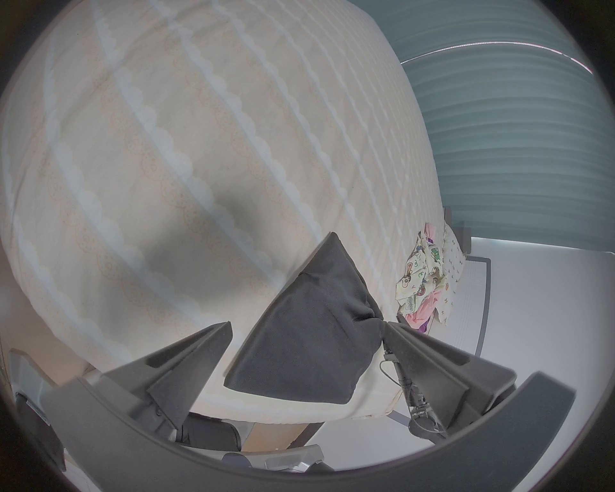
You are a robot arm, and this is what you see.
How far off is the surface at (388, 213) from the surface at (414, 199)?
232mm.

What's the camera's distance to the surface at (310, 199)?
198mm.

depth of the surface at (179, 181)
108mm.

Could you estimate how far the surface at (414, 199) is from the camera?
479mm.

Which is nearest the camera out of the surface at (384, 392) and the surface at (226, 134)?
The surface at (226, 134).

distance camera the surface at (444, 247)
1017mm.

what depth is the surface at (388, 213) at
345mm.

